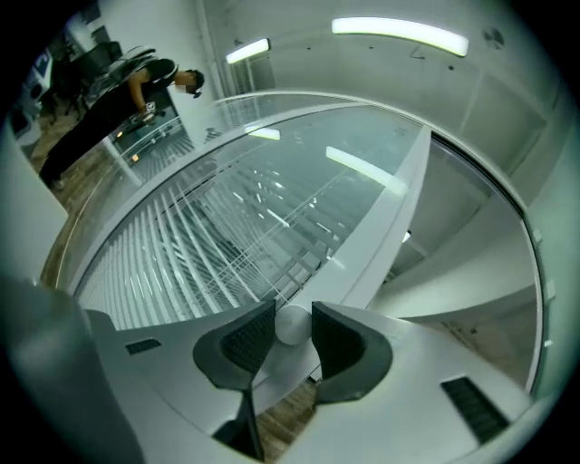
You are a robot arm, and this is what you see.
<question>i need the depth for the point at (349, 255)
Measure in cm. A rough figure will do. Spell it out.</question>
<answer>fourteen centimetres</answer>
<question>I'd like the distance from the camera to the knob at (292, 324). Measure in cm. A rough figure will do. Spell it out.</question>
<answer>eleven centimetres</answer>
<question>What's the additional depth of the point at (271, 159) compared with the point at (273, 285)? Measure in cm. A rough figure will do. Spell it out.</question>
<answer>fourteen centimetres</answer>
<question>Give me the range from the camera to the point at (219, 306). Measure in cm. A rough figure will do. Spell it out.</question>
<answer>fourteen centimetres</answer>
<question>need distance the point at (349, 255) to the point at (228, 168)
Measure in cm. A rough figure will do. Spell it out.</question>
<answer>thirty centimetres</answer>
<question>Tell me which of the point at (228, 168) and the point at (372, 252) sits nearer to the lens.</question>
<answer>the point at (372, 252)</answer>
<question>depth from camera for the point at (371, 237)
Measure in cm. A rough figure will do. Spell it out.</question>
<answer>fourteen centimetres</answer>
